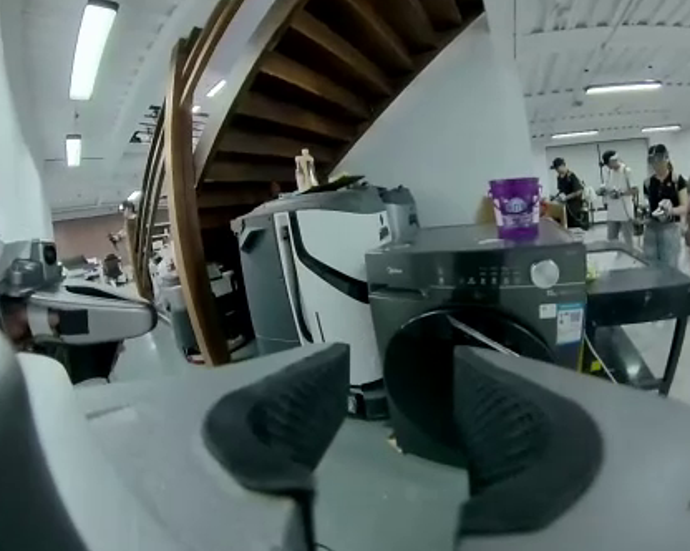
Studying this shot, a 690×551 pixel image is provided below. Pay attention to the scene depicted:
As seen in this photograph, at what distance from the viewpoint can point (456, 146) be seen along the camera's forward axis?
1.640 metres

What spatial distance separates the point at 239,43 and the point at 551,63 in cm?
332.1

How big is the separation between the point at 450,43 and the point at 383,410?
2.525 m

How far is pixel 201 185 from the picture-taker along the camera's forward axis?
152.8 centimetres

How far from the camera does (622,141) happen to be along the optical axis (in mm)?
2366

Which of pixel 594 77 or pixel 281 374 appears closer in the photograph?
pixel 281 374

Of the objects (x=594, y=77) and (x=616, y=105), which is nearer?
(x=594, y=77)

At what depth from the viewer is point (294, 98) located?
1.442 m

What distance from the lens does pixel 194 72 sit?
46.21 inches

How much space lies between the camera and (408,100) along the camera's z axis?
66.33 inches

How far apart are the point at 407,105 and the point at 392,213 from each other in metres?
1.043

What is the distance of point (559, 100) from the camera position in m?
2.306

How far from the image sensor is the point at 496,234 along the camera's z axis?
654mm

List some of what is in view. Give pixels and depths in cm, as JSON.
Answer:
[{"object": "purple cup", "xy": [516, 204], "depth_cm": 58.5}, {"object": "wooden staircase", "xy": [317, 48], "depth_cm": 107.5}]

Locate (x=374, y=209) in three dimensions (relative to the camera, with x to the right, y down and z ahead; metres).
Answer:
(0.122, -0.285, 1.069)

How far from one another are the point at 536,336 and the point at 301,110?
1.824 metres

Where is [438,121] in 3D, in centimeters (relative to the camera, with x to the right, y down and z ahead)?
(70.9, -120.7, 163.7)

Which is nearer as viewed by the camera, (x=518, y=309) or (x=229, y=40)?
(x=518, y=309)
